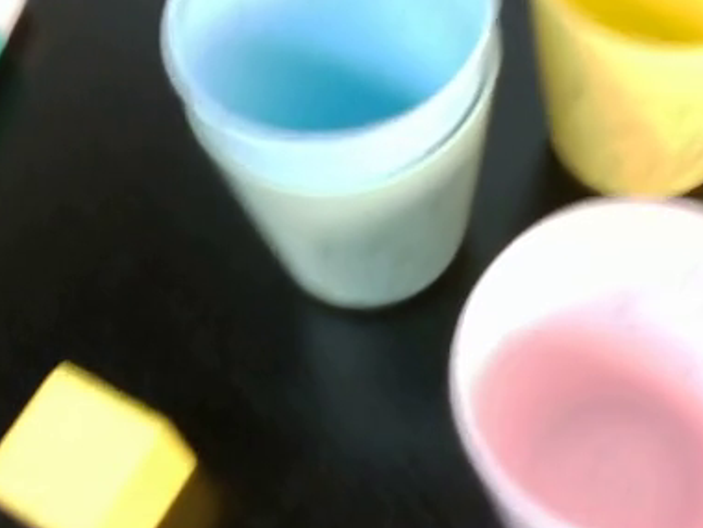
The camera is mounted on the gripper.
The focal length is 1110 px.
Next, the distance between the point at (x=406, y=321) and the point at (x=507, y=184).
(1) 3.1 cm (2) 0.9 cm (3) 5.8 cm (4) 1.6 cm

(3) 5.8 cm

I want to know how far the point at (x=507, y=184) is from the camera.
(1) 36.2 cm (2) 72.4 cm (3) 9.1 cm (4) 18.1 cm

(1) 36.2 cm

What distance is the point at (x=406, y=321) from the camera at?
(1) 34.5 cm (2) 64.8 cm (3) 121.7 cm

(1) 34.5 cm

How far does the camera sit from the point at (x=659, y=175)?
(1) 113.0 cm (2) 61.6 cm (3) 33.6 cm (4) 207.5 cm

(3) 33.6 cm

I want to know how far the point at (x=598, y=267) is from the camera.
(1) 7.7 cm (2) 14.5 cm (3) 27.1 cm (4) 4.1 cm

(3) 27.1 cm

